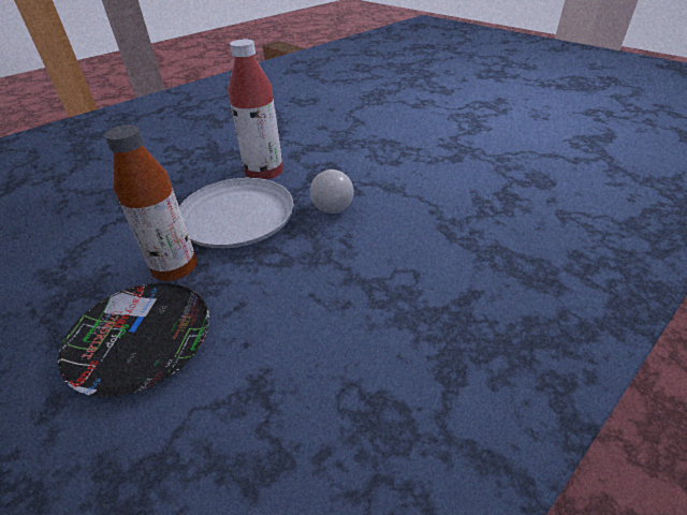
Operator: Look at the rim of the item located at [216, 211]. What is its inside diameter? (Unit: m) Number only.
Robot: 0.15
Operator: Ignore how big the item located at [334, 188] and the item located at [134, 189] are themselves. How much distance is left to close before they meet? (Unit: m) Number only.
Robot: 0.16
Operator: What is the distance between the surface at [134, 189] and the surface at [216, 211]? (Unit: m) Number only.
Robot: 0.17
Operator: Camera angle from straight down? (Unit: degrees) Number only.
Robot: 49
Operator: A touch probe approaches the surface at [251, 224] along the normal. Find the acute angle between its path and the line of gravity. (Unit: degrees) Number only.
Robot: 0
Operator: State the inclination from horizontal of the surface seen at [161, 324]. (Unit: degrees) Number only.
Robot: 0
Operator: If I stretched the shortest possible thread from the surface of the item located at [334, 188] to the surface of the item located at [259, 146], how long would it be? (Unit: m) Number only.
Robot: 0.10
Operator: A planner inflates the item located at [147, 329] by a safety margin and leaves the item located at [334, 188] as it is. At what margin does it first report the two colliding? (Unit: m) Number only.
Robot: 0.19
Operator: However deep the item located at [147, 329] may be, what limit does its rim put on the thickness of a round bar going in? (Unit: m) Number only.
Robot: 0.14
